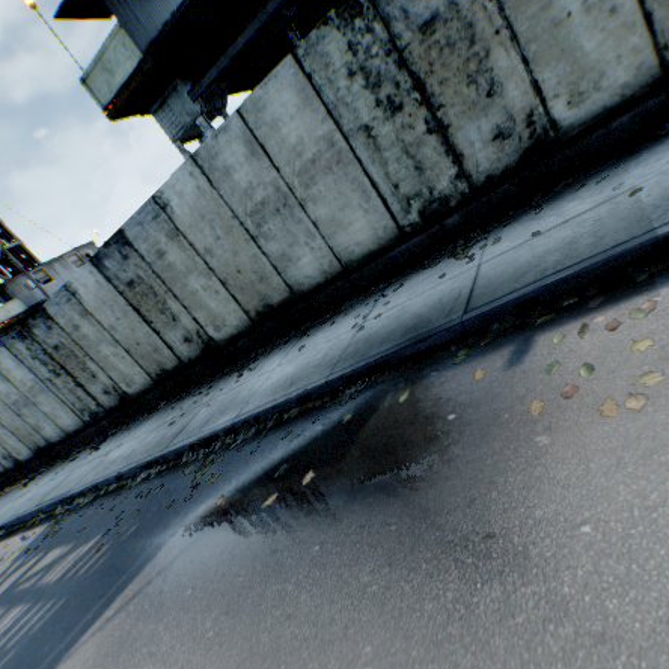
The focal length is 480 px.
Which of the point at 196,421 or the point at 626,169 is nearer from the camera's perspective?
the point at 626,169

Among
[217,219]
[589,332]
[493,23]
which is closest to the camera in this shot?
[589,332]

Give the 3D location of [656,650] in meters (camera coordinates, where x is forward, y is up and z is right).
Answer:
(1.58, -1.15, 1.17)

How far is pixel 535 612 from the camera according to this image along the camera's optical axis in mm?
1975

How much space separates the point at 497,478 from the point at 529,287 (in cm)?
226

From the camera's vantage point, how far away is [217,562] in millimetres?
4120

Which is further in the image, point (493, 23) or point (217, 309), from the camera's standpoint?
point (217, 309)

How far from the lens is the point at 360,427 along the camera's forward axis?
4666 millimetres

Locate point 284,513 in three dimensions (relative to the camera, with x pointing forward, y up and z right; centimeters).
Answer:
(415, -160, -44)

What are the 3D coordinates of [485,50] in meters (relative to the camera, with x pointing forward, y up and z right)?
(6.28, 3.44, 1.88)

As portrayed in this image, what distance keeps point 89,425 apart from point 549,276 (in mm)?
13404

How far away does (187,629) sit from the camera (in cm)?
353

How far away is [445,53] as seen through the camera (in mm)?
6456

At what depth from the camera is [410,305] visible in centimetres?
636

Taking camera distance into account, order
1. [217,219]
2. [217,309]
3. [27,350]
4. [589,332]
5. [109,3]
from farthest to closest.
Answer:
1. [27,350]
2. [109,3]
3. [217,309]
4. [217,219]
5. [589,332]

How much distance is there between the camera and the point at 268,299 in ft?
30.7

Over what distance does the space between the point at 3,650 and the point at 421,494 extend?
568 centimetres

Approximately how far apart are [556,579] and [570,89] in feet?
19.9

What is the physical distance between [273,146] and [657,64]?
511 centimetres

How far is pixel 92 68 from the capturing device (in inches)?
490

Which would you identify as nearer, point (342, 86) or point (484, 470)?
point (484, 470)

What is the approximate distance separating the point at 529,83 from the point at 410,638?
254 inches

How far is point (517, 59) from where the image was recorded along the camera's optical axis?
6.20m
